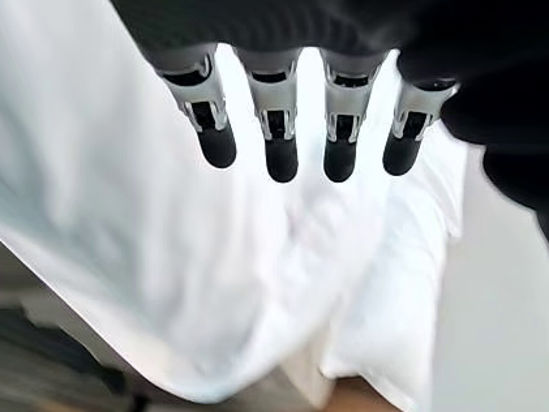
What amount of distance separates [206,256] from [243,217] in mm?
47

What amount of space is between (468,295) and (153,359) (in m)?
0.831

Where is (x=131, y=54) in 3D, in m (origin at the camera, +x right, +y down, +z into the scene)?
(-0.073, -0.078, 0.243)

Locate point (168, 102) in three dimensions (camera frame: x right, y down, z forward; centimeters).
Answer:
(-6.1, -6.0, 26.9)

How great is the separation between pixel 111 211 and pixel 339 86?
201mm

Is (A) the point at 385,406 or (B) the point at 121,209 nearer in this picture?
(B) the point at 121,209

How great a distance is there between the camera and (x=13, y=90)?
8.99 inches

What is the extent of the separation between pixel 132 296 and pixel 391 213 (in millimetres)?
664

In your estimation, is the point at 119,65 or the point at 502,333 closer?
the point at 119,65

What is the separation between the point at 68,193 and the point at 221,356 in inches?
8.47

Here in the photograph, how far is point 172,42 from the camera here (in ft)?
0.301

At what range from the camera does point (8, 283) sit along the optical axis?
417 millimetres

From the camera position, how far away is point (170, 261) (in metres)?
0.329

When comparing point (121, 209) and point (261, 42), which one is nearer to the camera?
point (261, 42)

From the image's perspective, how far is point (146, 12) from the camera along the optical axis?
8.3cm

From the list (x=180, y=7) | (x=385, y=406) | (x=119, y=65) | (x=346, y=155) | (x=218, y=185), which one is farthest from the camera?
(x=385, y=406)

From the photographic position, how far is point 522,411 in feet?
2.490

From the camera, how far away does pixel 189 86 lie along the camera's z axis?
0.126 m

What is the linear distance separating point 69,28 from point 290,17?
0.607 feet

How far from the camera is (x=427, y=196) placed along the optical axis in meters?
0.968

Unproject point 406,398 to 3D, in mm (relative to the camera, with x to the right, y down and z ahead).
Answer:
(282, 416, 811)

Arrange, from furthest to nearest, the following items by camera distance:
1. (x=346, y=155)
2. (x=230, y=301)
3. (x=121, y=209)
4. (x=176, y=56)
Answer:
(x=230, y=301), (x=121, y=209), (x=346, y=155), (x=176, y=56)

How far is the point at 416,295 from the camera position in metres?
0.843
